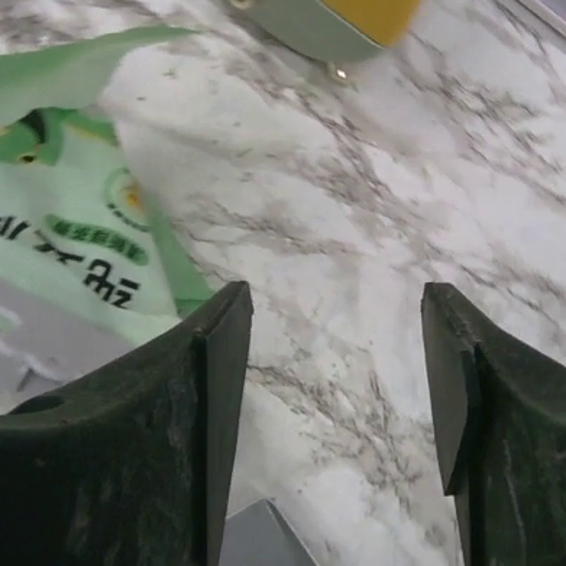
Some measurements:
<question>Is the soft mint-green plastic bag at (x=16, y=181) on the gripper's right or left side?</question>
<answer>left</answer>
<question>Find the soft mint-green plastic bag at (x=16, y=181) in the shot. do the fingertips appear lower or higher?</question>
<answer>lower</answer>
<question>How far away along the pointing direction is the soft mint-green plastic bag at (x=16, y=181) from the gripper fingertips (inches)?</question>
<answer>4.4 in</answer>
